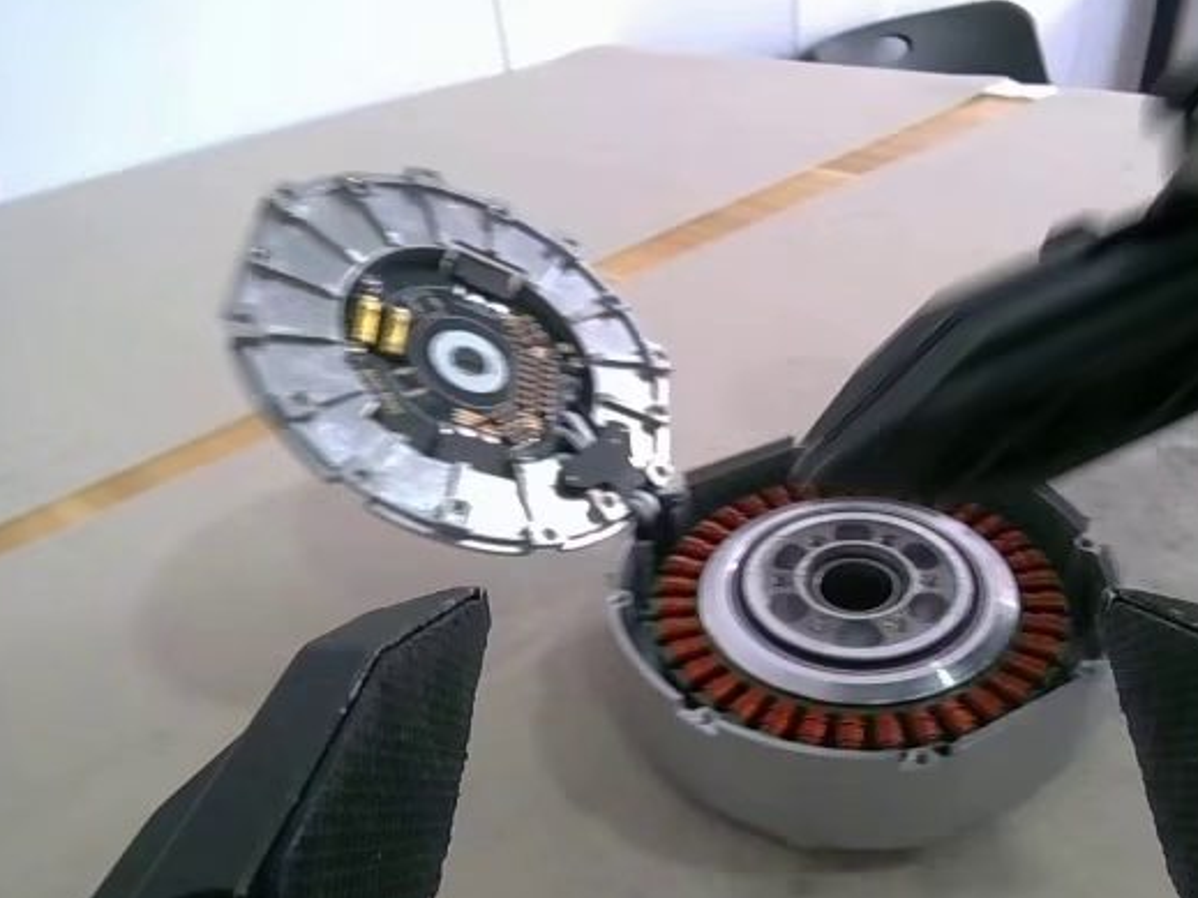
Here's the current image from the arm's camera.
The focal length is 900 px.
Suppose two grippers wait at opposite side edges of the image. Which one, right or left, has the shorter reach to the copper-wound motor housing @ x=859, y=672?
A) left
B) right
B

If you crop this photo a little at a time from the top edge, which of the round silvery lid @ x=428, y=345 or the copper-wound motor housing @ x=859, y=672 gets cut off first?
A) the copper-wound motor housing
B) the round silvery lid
B

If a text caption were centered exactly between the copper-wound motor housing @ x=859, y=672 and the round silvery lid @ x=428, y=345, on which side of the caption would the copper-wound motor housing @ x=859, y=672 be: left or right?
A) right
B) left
A

